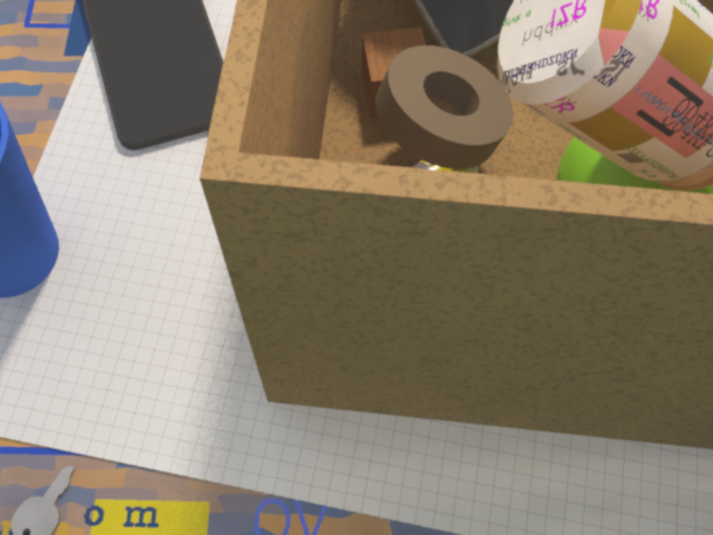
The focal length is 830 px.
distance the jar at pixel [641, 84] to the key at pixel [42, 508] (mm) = 329
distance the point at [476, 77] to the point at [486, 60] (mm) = 75
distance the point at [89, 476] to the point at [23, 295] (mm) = 109
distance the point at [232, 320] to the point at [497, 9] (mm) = 233
